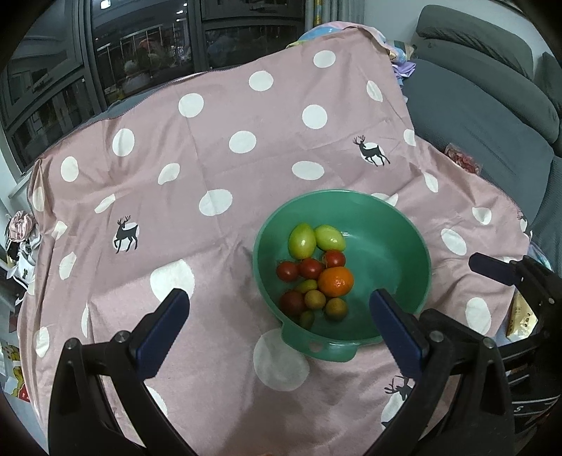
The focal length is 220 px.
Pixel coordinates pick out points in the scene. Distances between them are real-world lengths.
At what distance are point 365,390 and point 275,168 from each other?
434mm

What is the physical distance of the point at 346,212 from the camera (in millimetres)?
310

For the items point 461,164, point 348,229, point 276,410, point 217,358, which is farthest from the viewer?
point 461,164

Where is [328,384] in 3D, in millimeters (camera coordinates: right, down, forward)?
(48, 163, 179)

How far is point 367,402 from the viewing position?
0.167 metres

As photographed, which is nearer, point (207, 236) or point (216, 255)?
point (216, 255)

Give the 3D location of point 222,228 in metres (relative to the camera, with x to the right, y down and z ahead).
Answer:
(-0.100, -0.002, 0.357)

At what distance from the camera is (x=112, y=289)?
24.7cm

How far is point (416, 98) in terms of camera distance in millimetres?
523

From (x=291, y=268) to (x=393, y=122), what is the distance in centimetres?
52.8

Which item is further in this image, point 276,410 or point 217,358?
point 217,358

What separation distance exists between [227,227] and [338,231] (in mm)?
181

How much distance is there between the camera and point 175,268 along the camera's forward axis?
0.903ft

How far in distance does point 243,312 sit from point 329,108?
532mm

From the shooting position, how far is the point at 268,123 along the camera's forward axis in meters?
0.517

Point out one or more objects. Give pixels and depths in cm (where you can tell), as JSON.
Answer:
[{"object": "grey sofa", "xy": [491, 105]}, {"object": "green bowl", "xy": [386, 242], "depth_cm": 29.3}, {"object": "pink cloth", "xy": [210, 158], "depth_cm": 48.1}]

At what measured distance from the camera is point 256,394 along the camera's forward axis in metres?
0.186

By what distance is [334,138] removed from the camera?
52.3 cm
